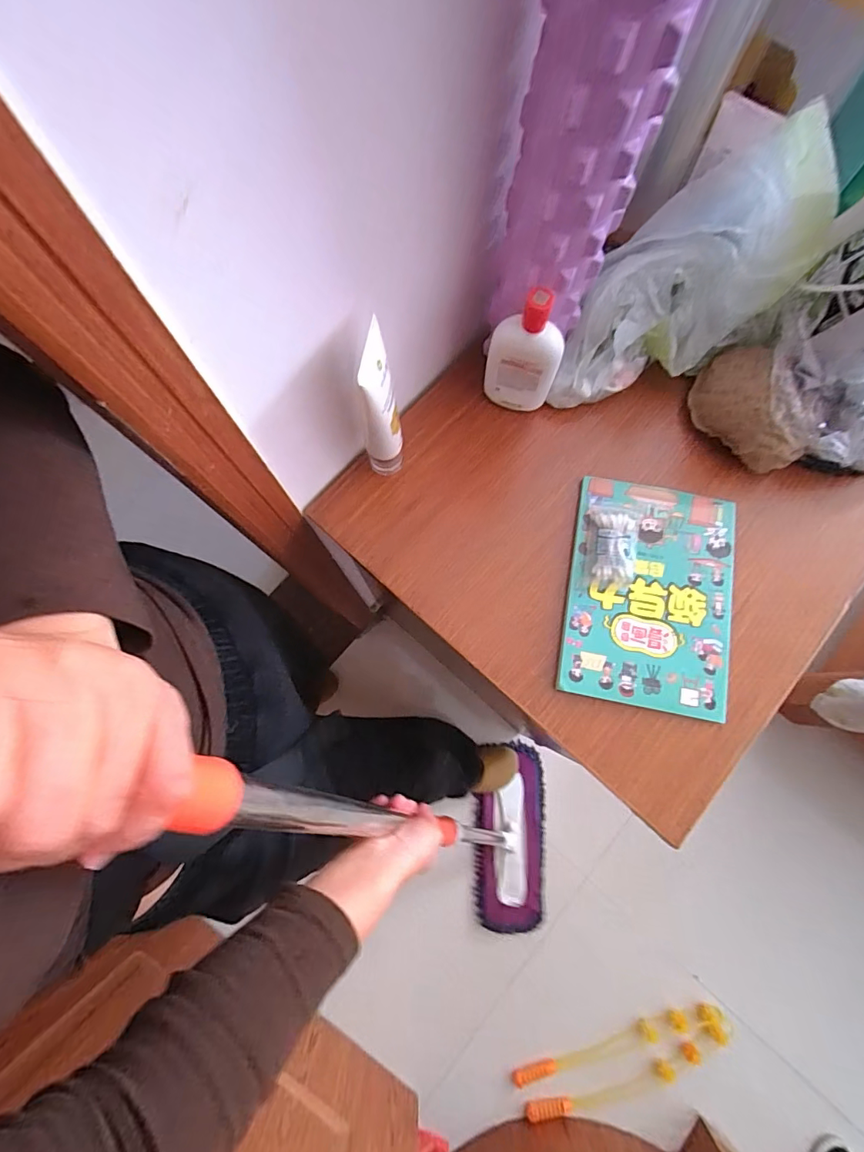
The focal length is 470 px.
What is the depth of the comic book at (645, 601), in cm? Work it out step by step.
Opposite edges: (665, 487), (637, 707)
Actual size ≈ 23.4 cm
Apparent size = sqrt((665 - 637)^2 + (707 - 487)^2) = 222 px
Depth = focal length * actual size / apparent size = 470 * 23.4 / 222 = 49.5 cm
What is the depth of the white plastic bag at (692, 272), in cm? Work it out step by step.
Opposite edges: (547, 403), (834, 154)
Actual size ≈ 37.8 cm
Apparent size = sqrt((834 - 547)^2 + (403 - 154)^2) = 380 px
Depth = focal length * actual size / apparent size = 470 * 37.8 / 380 = 46.8 cm
